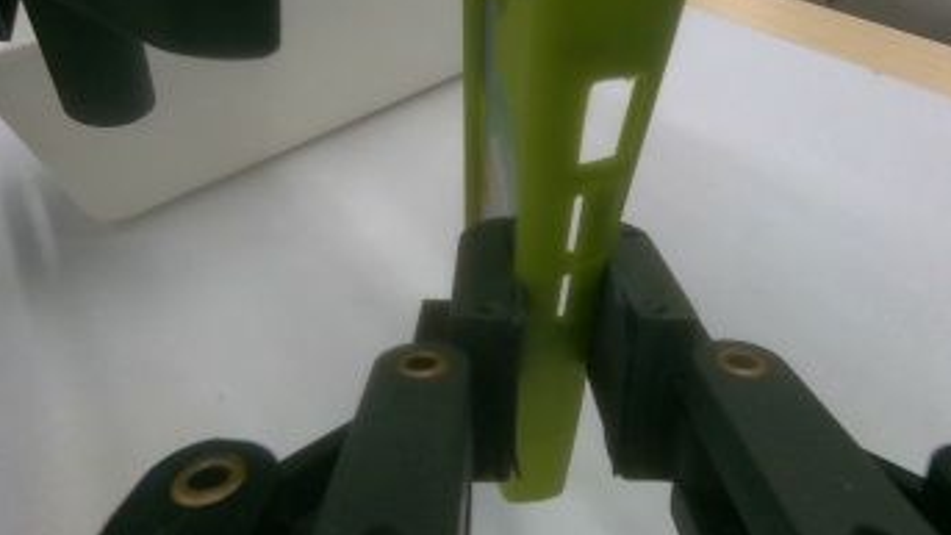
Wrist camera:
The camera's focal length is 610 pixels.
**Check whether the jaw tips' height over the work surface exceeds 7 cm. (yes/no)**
yes

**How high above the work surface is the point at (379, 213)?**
around 0.0 cm

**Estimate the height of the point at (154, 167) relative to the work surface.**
around 2.4 cm

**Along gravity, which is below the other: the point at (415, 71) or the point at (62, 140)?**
the point at (415, 71)

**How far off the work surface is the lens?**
around 18.8 cm

